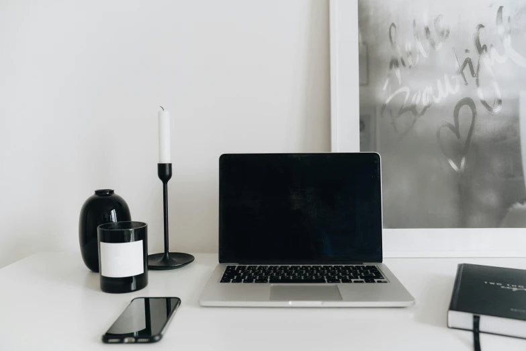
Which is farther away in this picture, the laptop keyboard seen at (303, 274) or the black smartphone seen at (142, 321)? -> The laptop keyboard.
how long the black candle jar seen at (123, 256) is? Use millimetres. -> Roughly 112 millimetres.
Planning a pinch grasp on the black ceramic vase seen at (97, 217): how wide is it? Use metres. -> Roughly 0.090 metres.
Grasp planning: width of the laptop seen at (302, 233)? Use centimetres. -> Roughly 29.8 centimetres.
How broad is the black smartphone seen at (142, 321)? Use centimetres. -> Roughly 6.6 centimetres.
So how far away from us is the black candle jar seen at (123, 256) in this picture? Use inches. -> Roughly 34.1 inches.
